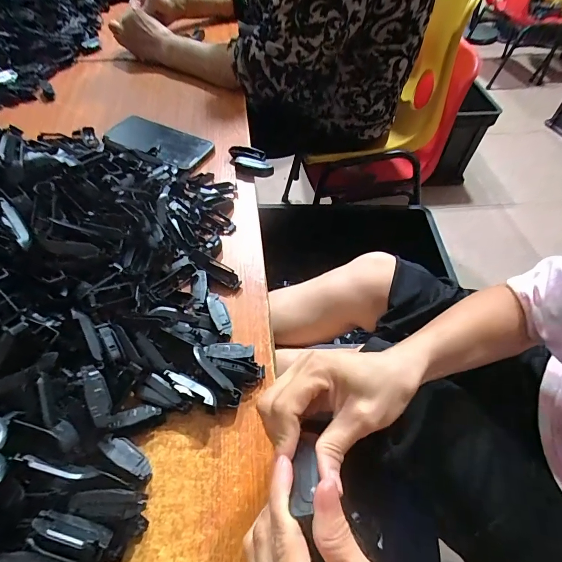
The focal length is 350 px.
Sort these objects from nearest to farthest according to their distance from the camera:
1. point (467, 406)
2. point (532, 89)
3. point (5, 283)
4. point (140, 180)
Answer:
point (5, 283), point (467, 406), point (140, 180), point (532, 89)

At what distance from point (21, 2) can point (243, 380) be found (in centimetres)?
91.1

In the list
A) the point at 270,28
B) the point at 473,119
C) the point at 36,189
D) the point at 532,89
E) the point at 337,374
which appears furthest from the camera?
the point at 532,89

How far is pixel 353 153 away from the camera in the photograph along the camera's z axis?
845 mm

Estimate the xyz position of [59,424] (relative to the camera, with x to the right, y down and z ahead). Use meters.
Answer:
(-0.160, 0.104, 0.253)

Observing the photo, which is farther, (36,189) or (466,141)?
(466,141)

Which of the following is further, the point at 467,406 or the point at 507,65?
the point at 507,65

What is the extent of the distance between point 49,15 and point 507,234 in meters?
1.465

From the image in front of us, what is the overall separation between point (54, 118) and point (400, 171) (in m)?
0.753

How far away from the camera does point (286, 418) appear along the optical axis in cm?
21.5

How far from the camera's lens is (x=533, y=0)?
1.998 m

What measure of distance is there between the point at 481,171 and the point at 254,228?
5.364 ft

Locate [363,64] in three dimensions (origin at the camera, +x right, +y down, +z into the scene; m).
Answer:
(0.164, -0.433, 0.688)

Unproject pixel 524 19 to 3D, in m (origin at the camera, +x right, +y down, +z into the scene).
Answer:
(1.443, -1.554, 2.032)

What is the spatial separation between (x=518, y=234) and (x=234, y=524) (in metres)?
1.401

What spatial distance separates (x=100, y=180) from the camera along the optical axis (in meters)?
0.392

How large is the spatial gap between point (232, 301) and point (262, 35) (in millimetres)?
471

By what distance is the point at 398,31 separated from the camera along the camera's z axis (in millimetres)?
669

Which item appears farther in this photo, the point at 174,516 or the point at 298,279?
the point at 298,279

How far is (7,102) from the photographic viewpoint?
1.989 feet

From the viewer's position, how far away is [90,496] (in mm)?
239

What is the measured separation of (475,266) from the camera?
1.202 metres

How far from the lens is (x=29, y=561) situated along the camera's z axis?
0.714 ft
